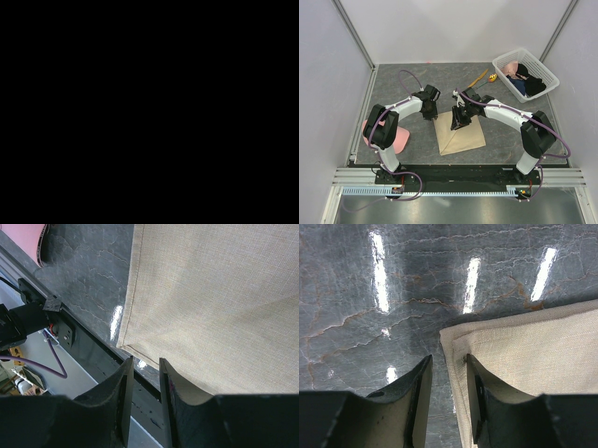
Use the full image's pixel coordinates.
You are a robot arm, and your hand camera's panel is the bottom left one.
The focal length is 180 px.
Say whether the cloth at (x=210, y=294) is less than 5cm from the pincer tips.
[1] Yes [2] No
2
